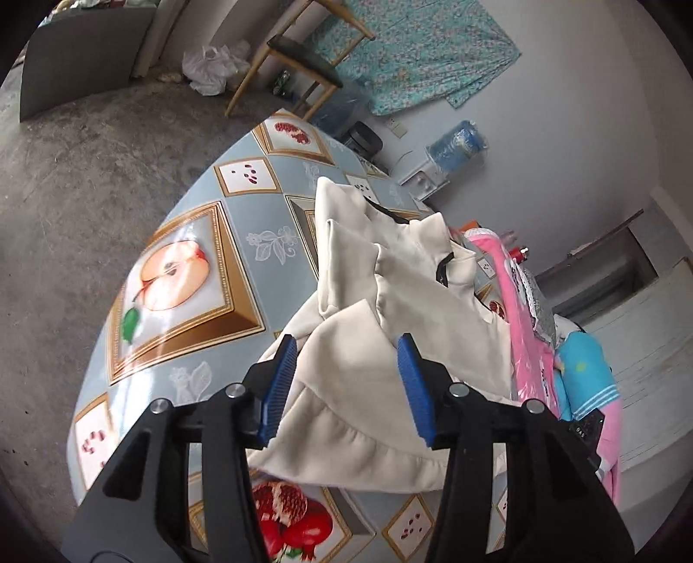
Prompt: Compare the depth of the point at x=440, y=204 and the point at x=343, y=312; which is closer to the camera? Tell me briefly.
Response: The point at x=343, y=312 is closest.

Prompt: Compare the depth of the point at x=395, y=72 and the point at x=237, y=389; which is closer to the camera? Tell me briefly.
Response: The point at x=237, y=389 is closest.

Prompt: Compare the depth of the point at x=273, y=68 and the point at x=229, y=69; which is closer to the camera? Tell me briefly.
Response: The point at x=229, y=69 is closest.

